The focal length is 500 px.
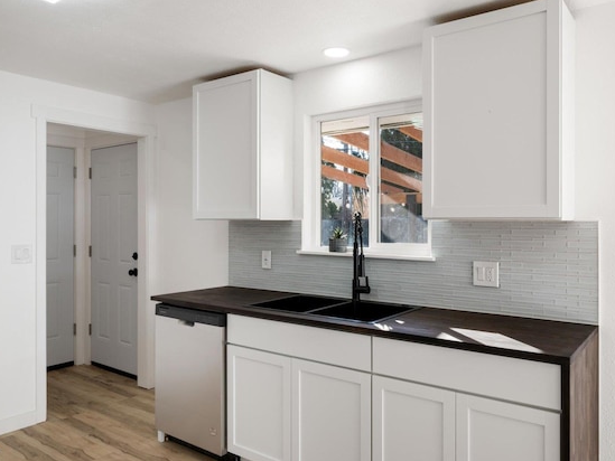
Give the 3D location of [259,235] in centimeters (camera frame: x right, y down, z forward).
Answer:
(-32, 3, 338)

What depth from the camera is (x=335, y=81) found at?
2.98 metres

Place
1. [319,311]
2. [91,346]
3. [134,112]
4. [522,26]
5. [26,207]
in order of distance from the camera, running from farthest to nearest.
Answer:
[91,346] > [134,112] > [26,207] > [319,311] > [522,26]

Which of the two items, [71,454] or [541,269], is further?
[71,454]

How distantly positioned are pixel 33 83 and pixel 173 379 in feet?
6.93

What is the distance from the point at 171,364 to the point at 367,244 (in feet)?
4.41

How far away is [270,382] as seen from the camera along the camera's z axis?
254 cm

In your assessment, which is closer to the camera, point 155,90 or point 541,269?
point 541,269

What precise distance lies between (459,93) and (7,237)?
9.26ft

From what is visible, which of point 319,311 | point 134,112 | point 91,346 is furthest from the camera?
point 91,346

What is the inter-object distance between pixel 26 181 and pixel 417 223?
2488 millimetres

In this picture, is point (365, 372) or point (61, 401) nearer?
point (365, 372)

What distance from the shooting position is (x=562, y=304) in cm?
221

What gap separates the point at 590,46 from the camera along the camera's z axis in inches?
84.5

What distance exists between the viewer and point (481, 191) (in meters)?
2.15

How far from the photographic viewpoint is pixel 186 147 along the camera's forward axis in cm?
384

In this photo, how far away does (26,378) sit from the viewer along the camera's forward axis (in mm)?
3301

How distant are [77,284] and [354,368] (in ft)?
11.2

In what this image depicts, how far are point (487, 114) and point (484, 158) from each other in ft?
0.61

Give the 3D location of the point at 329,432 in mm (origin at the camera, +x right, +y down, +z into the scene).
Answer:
(103, 926, 2306)

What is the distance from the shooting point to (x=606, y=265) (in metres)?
2.12

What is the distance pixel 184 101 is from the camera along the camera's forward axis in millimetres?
3850

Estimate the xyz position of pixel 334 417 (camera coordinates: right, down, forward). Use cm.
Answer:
(12, 85, 229)
